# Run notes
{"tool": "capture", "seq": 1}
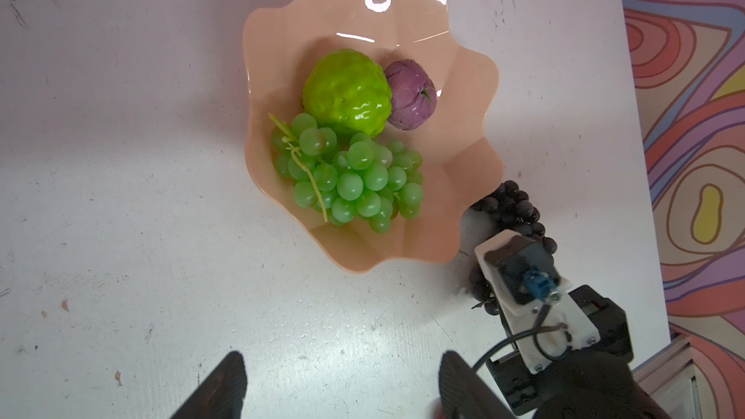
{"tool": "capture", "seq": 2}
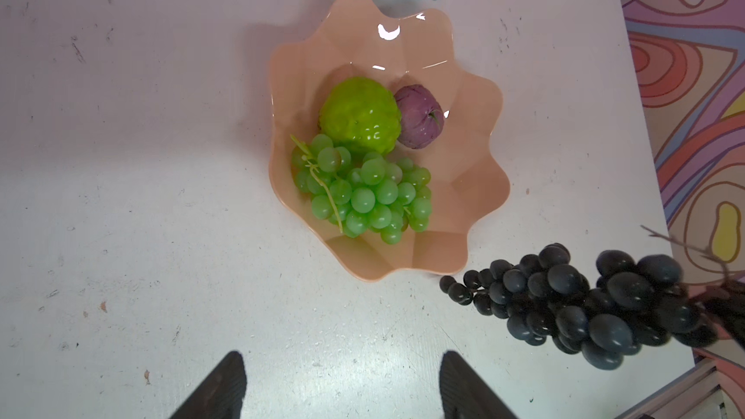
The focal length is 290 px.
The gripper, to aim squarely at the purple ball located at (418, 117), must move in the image up.
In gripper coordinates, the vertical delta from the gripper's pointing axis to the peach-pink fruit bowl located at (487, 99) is 4.3 cm up.
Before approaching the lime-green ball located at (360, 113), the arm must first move 2.0 cm right and 4.3 cm up.
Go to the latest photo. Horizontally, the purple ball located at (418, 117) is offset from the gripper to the right.
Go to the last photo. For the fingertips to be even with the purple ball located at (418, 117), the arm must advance 22.4 cm.
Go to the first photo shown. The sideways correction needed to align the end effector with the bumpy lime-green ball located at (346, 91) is 0.8 cm right.
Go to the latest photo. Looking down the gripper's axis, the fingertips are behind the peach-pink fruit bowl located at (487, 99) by 26.0 cm.
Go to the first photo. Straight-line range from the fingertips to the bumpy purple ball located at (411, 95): 22.8 cm.
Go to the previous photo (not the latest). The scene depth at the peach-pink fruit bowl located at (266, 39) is 21.6 cm.
